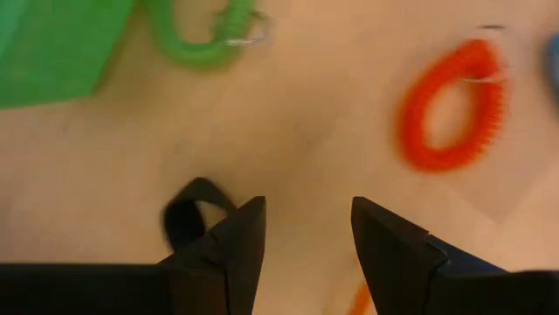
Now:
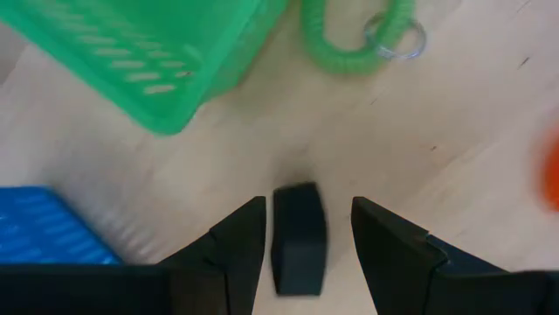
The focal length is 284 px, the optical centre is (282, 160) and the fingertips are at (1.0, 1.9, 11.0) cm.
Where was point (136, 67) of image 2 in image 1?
out of view
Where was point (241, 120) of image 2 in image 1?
[110, 123]
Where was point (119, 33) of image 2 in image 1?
out of view
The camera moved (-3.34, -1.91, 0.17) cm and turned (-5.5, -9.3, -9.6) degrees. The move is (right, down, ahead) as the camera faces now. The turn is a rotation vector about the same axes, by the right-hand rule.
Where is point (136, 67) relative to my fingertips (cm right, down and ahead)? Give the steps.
In image 1: out of view, so can't triangulate
Depth by eye ≈ 9.9 cm
Right of the camera = (x - centre x) * depth / focal length = (136 - 282) * 9.9 / 284 = -5.1 cm
Down from the camera = (y - centre y) * depth / focal length = (67 - 160) * 9.9 / 284 = -3.2 cm
From the fingertips = (right, down, depth) - fingertips = (-5.1, -3.2, 9.9) - (1.0, 1.9, 11.0) = (-6.1, -5.1, -1.1) cm
Would closing now pinch that exact spot? no
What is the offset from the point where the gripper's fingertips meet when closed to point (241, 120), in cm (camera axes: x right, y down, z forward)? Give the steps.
In image 1: (110, 123)
Lens distortion: small
With the camera's turn undone = (110, 123) rotated by (5.5, 9.3, 9.6) degrees = (175, 76)
Parallax in x = 175 - 241 = -66 px
Pixels from centre = 175 - 282 = -107 px
Depth = (focal length * move right - pixels from centre * move ahead) / parallax = (284 * (-3.34) - (-107) * 0.17) / (-66) = (-948.56 - (-18.19)) / (-66) = -930.37 / (-66) = 14.1 cm
Right of the camera = (x - centre x) * depth / focal length = (241 - 282) * 14.1 / 284 = -2.0 cm
Down from the camera = (y - centre y) * depth / focal length = (120 - 160) * 14.1 / 284 = -2.0 cm
From the fingertips = (right, down, depth) - fingertips = (-2.0, -2.0, 14.1) - (1.0, 1.9, 11.0) = (-3.0, -3.9, 3.1) cm
Would closing now pinch that exact spot? no
